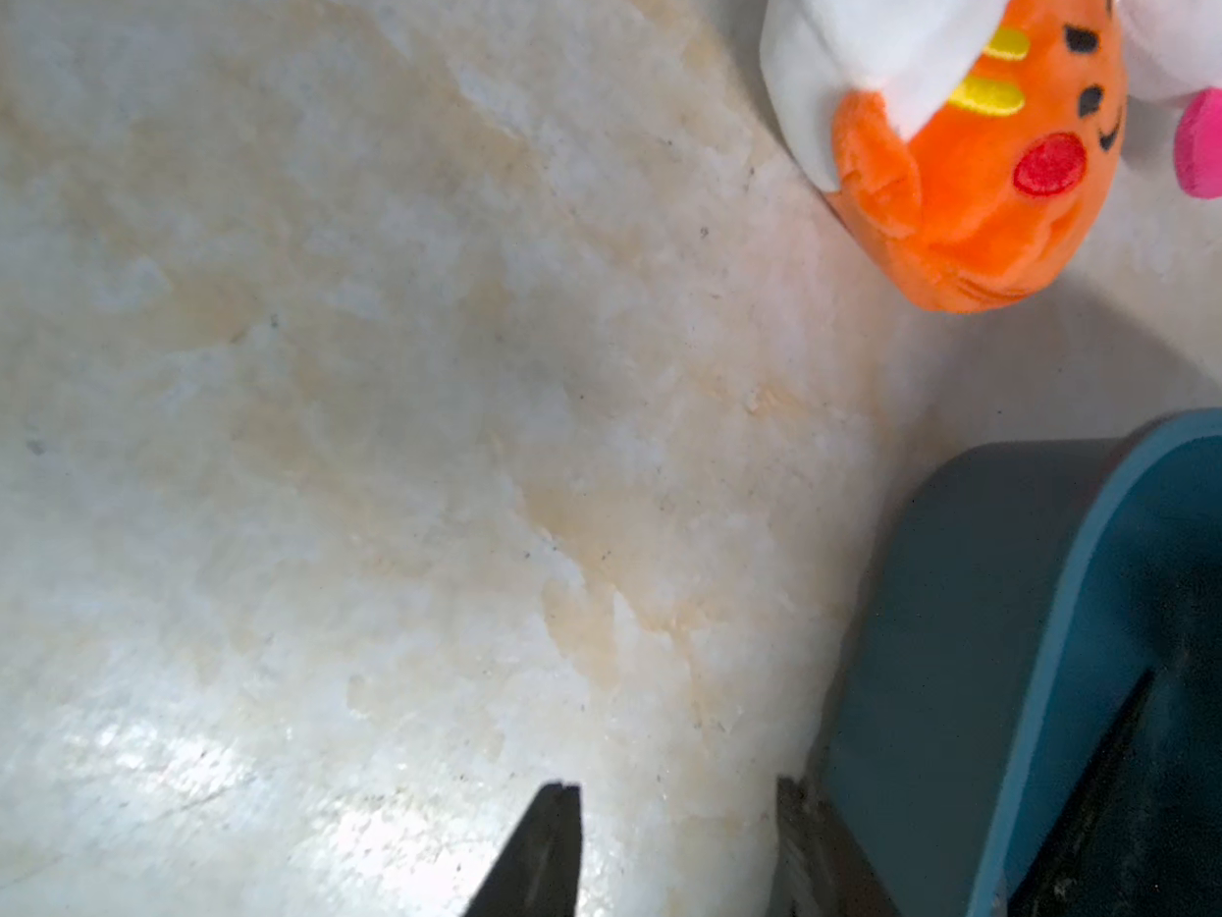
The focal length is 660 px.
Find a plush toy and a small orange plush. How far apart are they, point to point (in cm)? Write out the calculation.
Plush toy: pixel (939, 41), depth ≈ 11.6 cm
Small orange plush: pixel (972, 205), depth ≈ 13.0 cm
Difference across the image ≈ 2.5 cm
Depth difference = 13.0 − 11.6 = 1.4 cm
Total distance = √(difference across the image² + depth difference²) = √(2.5² + 1.4²) = 2.9 cm
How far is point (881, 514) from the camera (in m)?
0.188
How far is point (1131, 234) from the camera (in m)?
0.222
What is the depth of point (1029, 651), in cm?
12.6
